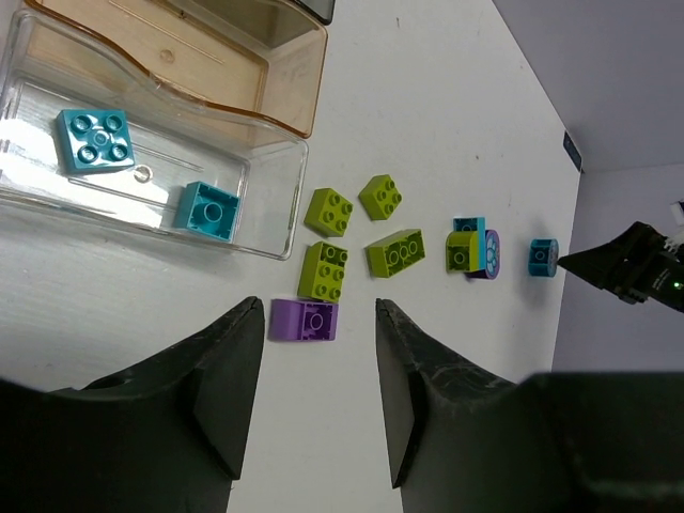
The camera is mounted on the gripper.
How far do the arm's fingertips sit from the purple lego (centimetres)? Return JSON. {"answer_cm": 18.8}
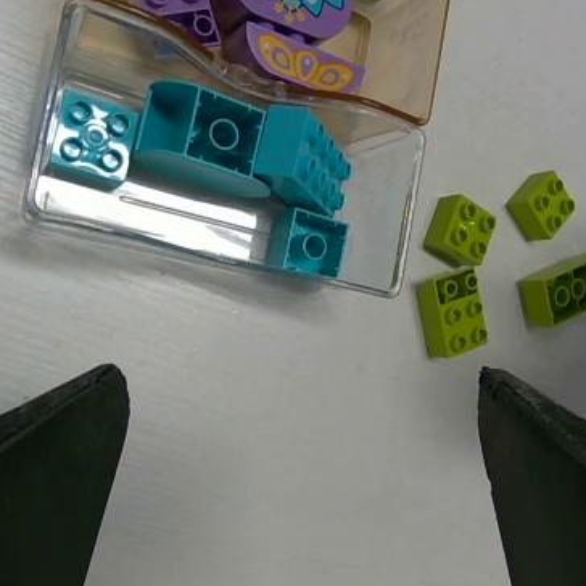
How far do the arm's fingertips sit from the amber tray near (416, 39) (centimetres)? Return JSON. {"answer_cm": 22.7}
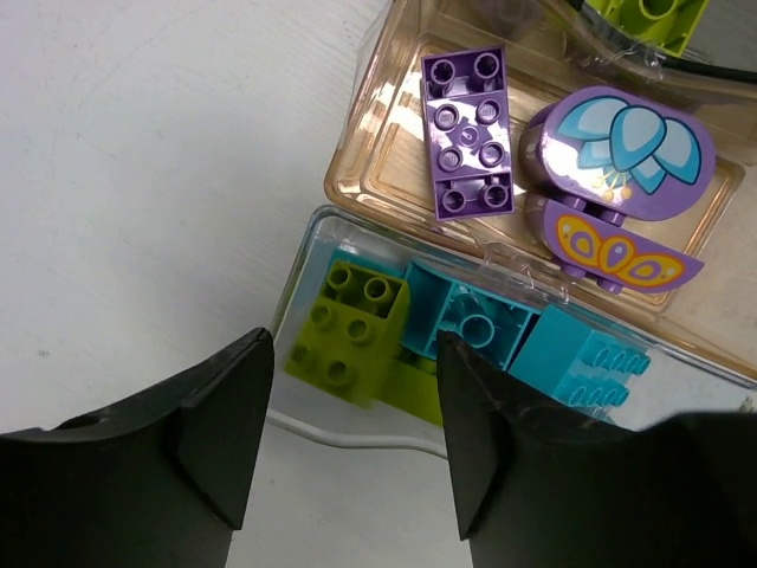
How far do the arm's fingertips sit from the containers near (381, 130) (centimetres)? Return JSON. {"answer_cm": 9.9}
